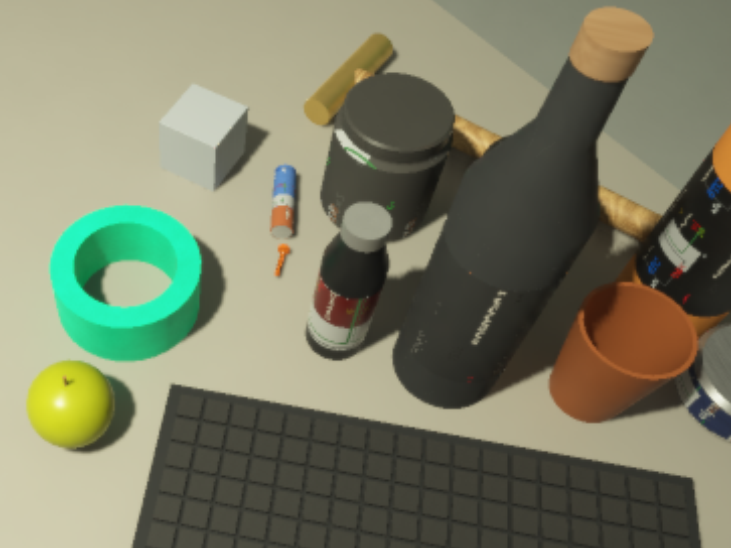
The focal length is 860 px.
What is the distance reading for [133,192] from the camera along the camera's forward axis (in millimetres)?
707

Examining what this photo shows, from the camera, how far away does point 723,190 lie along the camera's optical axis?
59.9cm

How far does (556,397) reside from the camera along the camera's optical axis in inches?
25.77

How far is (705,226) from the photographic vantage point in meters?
0.620

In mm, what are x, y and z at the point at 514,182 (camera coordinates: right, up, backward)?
(74, 47, -479)

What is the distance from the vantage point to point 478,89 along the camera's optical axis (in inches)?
33.23

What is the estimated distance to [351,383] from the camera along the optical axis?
2.093ft

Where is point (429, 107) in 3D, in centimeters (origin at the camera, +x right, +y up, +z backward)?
(4.3, 12.1, -66.4)

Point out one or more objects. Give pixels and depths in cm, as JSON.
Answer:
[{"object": "cube", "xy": [202, 138], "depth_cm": 68.3}, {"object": "battery", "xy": [282, 202], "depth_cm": 70.3}]

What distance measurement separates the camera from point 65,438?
1.751 ft

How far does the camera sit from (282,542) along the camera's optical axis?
541 mm
